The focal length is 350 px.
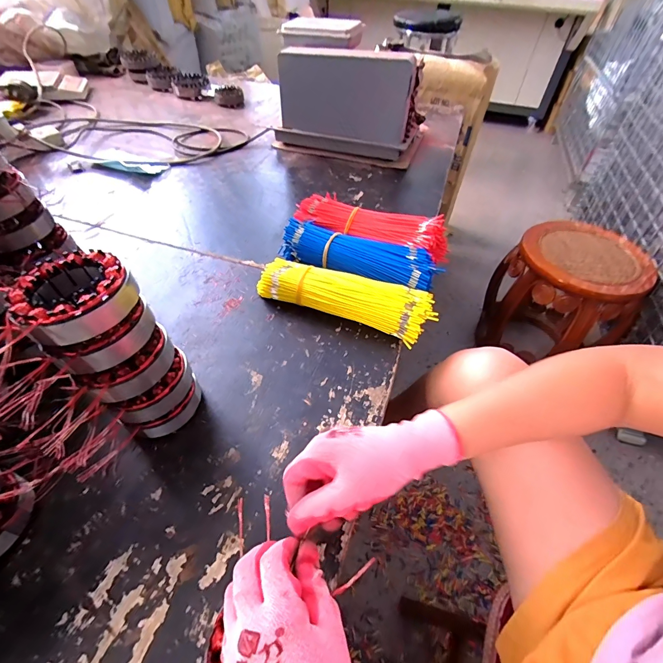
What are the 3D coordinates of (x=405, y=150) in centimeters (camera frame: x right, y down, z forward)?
(17.1, -42.1, 82.0)

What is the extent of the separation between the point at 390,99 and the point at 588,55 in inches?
73.83

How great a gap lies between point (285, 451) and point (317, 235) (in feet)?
1.08

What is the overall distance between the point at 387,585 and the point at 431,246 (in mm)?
720

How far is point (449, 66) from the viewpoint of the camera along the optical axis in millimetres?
1065

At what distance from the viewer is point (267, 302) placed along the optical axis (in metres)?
0.53

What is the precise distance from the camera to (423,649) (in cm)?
70.1

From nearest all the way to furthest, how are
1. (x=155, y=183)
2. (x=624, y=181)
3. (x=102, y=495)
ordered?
(x=102, y=495) → (x=155, y=183) → (x=624, y=181)

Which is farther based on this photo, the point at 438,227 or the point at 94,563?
the point at 438,227

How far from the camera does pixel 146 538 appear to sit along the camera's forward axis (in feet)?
1.09

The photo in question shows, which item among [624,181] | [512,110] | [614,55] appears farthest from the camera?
[512,110]

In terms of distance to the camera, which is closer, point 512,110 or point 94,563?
point 94,563

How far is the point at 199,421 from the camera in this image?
16.15 inches

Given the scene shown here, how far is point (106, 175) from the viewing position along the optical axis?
30.11 inches

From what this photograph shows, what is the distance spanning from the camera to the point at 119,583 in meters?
0.31

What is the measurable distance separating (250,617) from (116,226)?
0.66 metres

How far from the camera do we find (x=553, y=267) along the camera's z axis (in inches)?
33.97

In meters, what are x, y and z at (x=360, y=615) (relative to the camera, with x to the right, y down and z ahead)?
(0.059, 0.586, 0.729)

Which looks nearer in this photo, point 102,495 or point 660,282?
point 102,495

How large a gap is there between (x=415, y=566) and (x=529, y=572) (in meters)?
0.46

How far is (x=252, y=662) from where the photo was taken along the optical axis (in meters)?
0.21

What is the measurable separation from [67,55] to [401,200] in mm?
1304

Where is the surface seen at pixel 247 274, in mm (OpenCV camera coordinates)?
(-136, -92, 569)
